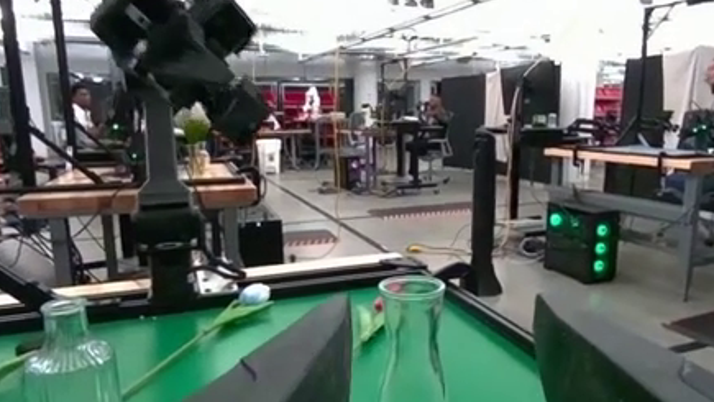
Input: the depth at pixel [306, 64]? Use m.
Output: about 5.70 m
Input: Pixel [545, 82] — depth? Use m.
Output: about 3.56 m
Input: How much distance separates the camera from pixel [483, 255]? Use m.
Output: about 3.28 m
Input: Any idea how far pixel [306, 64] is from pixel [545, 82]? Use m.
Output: about 2.86 m
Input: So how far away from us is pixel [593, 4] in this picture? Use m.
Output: about 5.08 m
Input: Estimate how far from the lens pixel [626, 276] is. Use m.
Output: about 3.45 m
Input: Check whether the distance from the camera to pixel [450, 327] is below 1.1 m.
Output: yep
